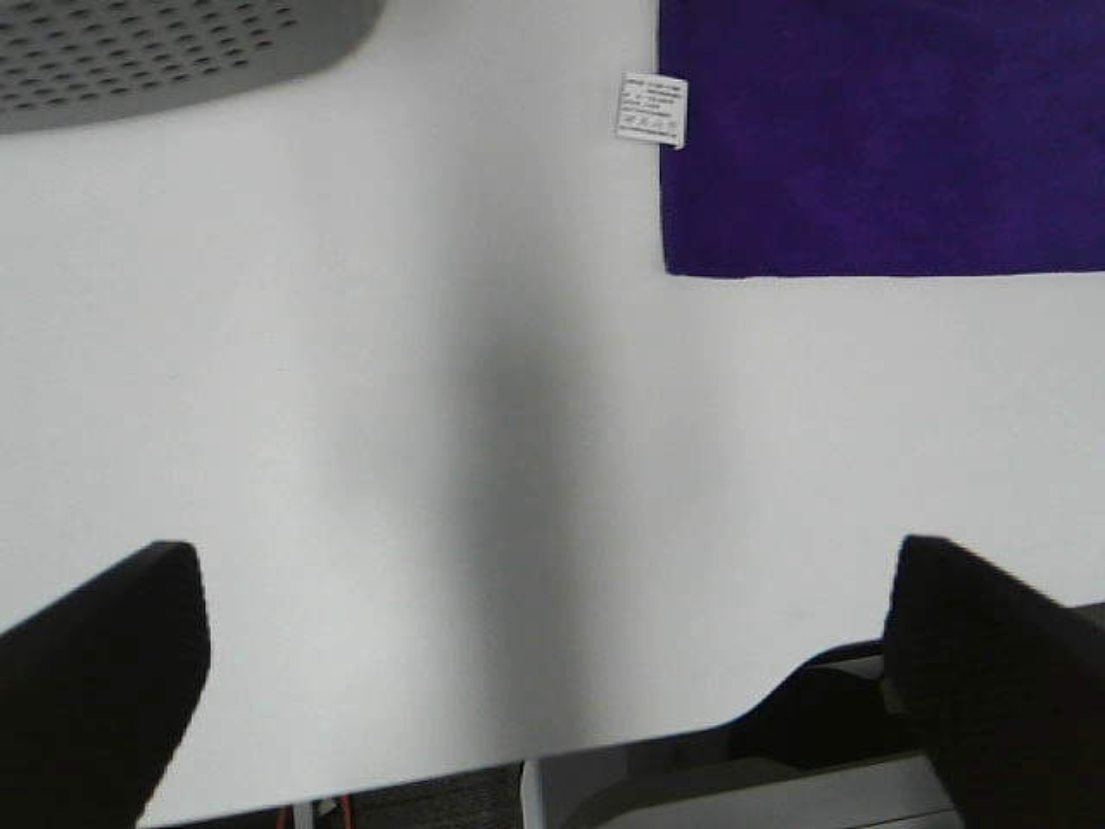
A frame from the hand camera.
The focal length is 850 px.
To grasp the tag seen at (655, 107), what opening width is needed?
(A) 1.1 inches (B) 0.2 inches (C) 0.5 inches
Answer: (A) 1.1 inches
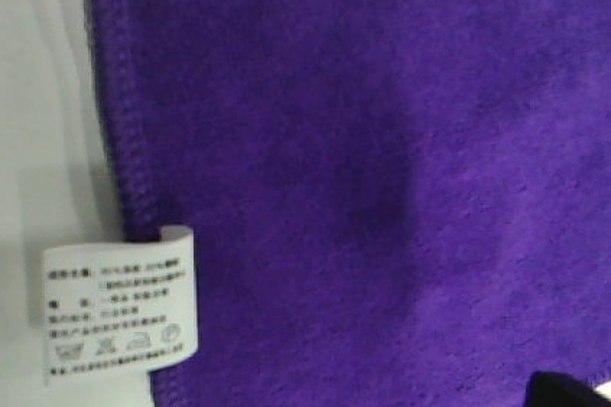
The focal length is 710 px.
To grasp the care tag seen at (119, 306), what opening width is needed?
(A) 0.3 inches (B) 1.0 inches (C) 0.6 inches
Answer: (B) 1.0 inches
